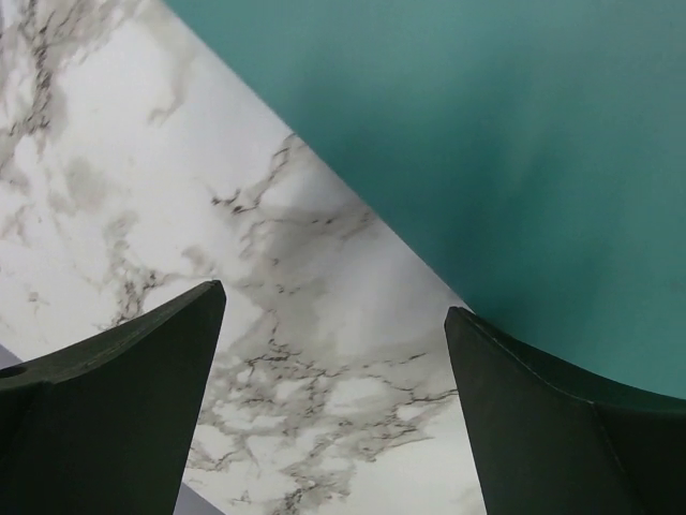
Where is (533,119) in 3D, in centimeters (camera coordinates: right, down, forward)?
(5.3, -4.1, 11.9)

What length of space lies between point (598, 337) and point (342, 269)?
3.81 inches

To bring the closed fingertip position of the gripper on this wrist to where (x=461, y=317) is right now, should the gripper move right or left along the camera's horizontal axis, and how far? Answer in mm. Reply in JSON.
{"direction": "right", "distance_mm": 42}

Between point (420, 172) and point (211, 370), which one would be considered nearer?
point (420, 172)

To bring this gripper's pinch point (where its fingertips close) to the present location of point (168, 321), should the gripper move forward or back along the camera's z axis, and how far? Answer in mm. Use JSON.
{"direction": "back", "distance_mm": 35}

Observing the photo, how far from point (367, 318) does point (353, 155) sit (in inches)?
2.77

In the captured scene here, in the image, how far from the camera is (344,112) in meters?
0.135

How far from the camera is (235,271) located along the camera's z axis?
189 mm

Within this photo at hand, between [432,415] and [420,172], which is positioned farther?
[432,415]

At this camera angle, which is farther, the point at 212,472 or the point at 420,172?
the point at 212,472

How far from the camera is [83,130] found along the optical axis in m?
0.175

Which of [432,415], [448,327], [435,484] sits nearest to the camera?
[448,327]

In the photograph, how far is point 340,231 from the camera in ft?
0.524

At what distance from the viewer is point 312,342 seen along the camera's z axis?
197mm

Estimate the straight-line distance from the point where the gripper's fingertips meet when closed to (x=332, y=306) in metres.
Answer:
0.032

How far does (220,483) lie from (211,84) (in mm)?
282

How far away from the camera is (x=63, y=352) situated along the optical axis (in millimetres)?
92

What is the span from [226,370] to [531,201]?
0.582 feet

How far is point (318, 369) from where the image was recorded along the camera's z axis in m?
0.206

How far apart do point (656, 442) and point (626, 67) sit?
0.319 ft

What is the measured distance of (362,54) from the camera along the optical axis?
0.409 feet

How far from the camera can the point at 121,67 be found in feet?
0.502

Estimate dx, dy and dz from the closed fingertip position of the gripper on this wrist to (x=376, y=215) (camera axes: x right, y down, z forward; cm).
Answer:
(1.7, -3.6, 0.2)

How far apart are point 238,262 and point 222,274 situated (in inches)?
0.51

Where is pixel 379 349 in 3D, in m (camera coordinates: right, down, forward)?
(0.015, 0.038, 0.186)

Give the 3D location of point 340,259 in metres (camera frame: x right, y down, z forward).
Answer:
(-0.002, -0.001, 0.167)

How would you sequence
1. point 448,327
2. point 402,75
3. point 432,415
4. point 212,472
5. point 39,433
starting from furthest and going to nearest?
point 212,472, point 432,415, point 448,327, point 402,75, point 39,433
